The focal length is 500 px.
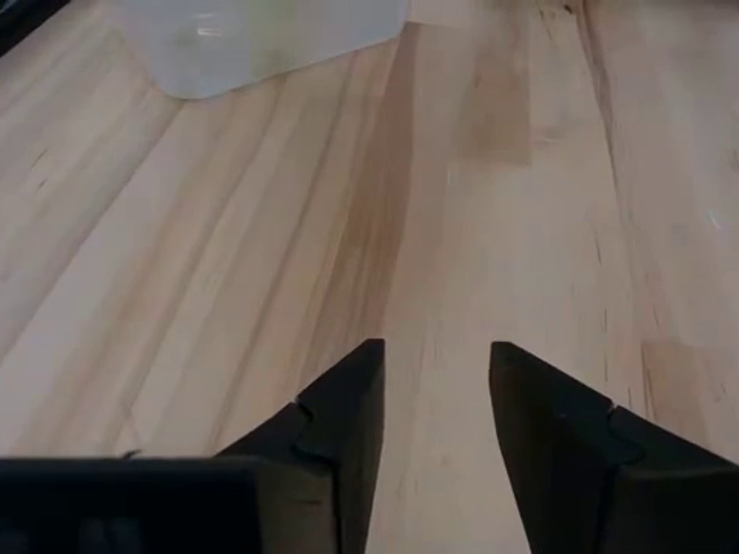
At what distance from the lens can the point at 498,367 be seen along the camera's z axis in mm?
97

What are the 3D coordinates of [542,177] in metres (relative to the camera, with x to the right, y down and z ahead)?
(0.096, -0.055, 0.271)

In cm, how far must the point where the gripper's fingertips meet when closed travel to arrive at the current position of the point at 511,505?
9.0

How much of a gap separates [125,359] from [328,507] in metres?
0.171

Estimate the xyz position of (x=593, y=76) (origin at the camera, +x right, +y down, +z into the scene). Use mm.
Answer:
(155, -139, 334)

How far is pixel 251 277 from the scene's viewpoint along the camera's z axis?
227 mm

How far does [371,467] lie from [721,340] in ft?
0.642

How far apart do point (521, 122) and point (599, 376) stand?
0.559 ft

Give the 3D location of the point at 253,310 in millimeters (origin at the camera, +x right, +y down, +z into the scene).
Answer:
(-49, 14, 217)

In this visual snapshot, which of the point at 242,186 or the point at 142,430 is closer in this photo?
the point at 142,430

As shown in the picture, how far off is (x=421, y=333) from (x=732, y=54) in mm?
349

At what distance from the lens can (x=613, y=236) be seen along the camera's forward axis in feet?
0.803

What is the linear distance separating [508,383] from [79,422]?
16.6 centimetres

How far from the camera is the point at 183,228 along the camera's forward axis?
0.802 ft

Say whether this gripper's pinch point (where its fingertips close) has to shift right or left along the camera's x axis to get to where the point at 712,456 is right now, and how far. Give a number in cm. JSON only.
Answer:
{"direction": "right", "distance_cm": 2.5}

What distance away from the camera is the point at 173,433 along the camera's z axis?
0.184 meters

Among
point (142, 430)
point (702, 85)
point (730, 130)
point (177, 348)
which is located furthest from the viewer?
point (702, 85)

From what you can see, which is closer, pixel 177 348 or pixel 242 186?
pixel 177 348

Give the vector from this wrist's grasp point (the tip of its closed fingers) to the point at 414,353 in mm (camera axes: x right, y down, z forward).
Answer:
(2, 11, 96)

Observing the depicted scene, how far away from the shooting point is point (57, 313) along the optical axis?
215 millimetres

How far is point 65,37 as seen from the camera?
34.9 cm

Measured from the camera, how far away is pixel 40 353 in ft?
0.668

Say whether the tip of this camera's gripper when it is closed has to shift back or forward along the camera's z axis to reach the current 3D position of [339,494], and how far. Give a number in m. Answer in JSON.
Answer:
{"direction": "back", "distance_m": 0.046}

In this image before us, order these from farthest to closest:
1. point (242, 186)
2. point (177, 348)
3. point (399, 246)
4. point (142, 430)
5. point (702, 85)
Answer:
point (702, 85) > point (242, 186) > point (399, 246) > point (177, 348) > point (142, 430)

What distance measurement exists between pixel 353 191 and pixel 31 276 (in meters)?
0.151

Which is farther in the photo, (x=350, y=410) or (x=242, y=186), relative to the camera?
(x=242, y=186)

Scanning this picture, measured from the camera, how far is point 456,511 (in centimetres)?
16.7
